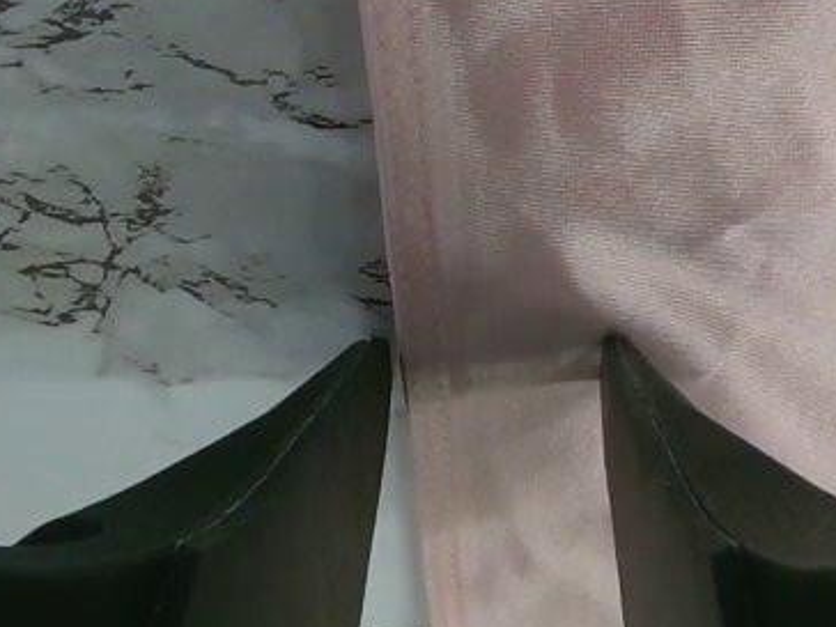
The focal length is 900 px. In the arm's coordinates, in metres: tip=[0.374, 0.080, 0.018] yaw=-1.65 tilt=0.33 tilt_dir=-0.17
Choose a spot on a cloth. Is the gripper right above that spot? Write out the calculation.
Cloth: at (811, 17)
Spot straight below the gripper: (491, 354)
Offset right in the image ≈ 0.045 m
Offset up in the image ≈ 0.057 m
Image right, in the arm's axes = (cos(yaw), sin(yaw)) = (cos(-1.65), sin(-1.65)) = (-0.079, -0.997)
Image up, in the arm's axes = (-sin(yaw), cos(yaw)) = (0.997, -0.079)
Move = offset right * image right + offset up * image up = 0.045 * (-0.079, -0.997) + 0.057 * (0.997, -0.079) = (0.053, -0.049) m
Goal = tip + move = (0.374, 0.080) + (0.053, -0.049) = (0.427, 0.031) m
Length of the move = sqrt(0.053^2 + (-0.049)^2) = 0.072 m
Lined up (within 0.02 m)? 0.072 >= 0.02, so no
